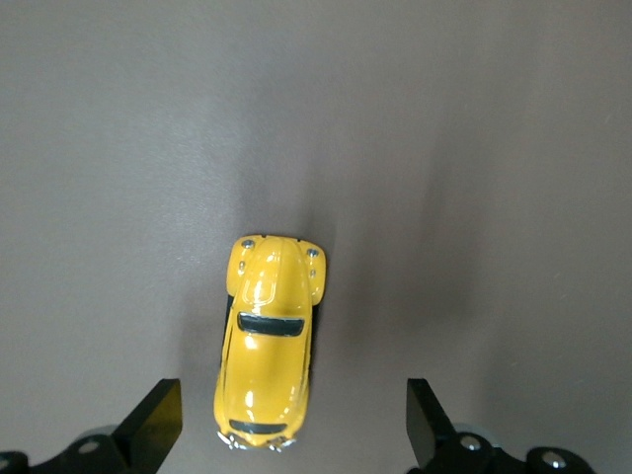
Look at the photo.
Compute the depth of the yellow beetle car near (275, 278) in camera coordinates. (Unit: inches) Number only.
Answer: 6.8
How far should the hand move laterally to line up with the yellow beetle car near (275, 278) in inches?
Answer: left: 0.4
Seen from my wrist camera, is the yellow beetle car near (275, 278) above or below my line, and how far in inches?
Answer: up: 1.7
